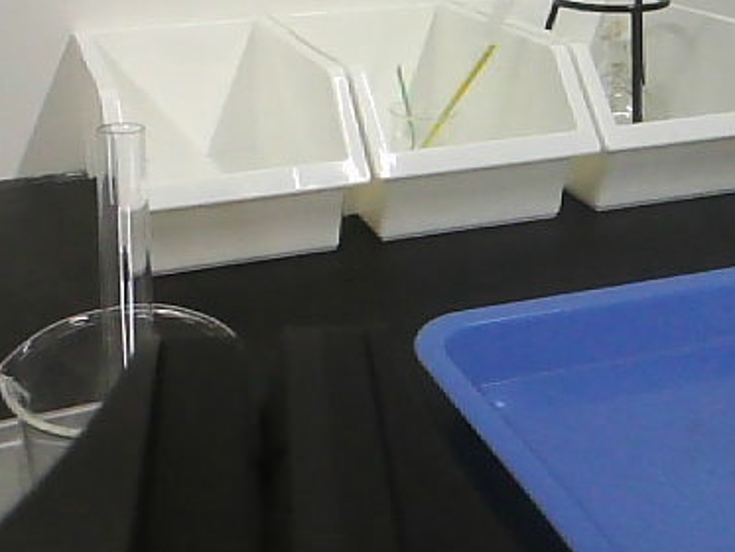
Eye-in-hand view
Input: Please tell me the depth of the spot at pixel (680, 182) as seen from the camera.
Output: 698 millimetres
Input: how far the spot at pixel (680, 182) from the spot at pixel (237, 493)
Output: 657 millimetres
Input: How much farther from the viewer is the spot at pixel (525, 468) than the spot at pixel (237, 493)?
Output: 299 millimetres
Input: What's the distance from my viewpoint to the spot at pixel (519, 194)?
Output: 652 millimetres
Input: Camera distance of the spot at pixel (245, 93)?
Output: 748 millimetres
